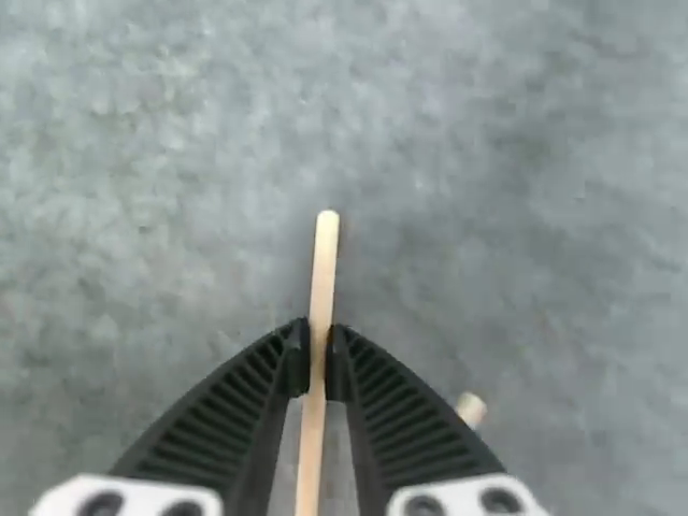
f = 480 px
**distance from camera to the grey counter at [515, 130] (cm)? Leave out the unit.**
13.1

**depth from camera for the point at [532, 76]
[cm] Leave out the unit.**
13.1

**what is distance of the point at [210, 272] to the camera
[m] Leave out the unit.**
0.129

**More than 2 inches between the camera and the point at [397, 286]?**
Yes.

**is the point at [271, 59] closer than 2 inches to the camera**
No.

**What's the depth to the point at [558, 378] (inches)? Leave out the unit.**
5.3

